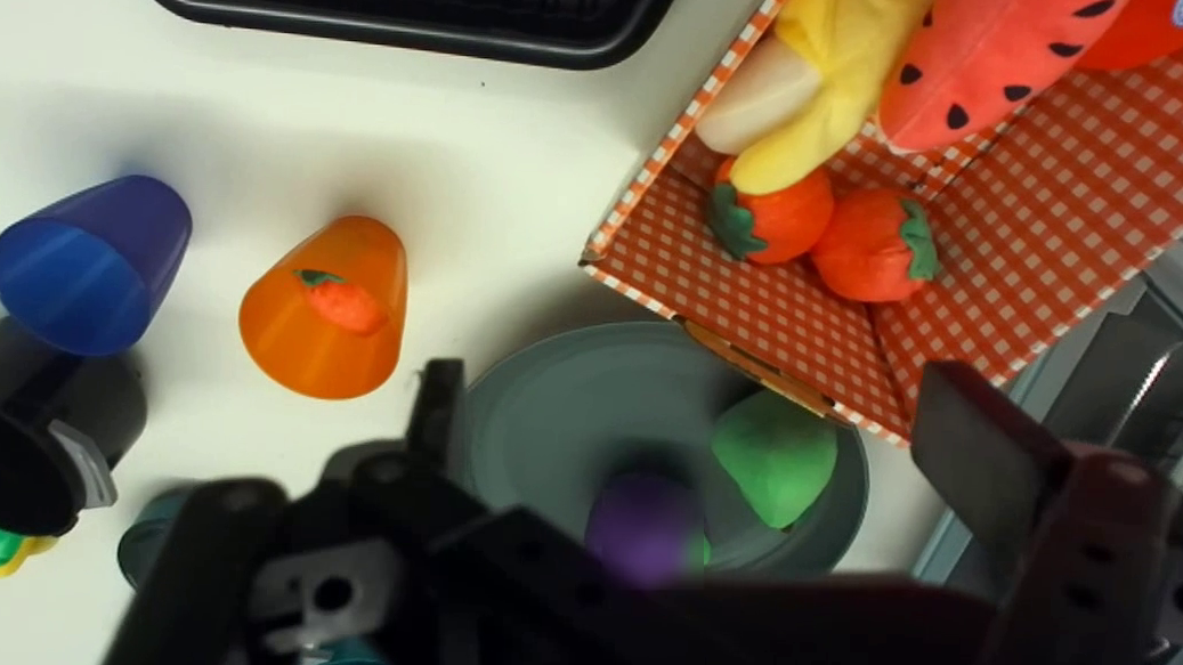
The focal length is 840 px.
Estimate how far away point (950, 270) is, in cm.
38.0
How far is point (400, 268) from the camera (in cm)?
43.3
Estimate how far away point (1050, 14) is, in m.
0.255
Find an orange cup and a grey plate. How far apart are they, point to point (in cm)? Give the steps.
Orange cup: at (321, 314), depth ≈ 44.7 cm
Grey plate: at (609, 396), depth ≈ 48.9 cm
Gap across the image ≈ 16.6 cm
Depth gap = 48.9 - 44.7 = 4.2 cm
Straight-line distance = √(gap across the image² + depth gap²) = √(16.6² + 4.2²) = 17.1 cm
